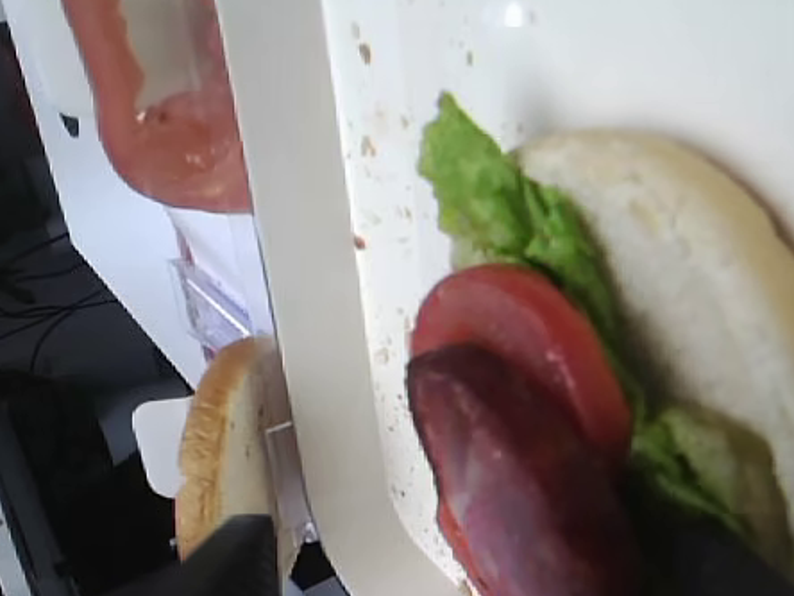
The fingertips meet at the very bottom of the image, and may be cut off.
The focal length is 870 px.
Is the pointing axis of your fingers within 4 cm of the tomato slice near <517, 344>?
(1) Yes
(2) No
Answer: 1
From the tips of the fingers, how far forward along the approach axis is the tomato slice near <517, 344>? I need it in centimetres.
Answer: 2.0 cm
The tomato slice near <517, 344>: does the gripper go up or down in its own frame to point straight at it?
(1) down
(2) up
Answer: 2
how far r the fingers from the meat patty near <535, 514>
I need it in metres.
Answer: 0.013 m
